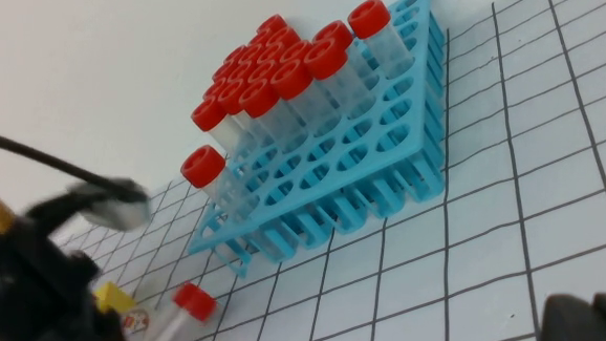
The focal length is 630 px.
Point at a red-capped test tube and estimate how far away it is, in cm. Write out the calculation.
Pixel: (295, 84)
Edge pixels: (281, 67), (332, 128)
Apparent size = sqrt((332 - 281)**2 + (128 - 67)**2) = 80 px
True size ~ 5.7 cm
Distance = focal length * true size / apparent size = 630 * 5.7 / 80 = 44.9 cm
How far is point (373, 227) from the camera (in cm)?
42.1
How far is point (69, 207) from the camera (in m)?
0.384
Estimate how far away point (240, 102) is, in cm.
45.6
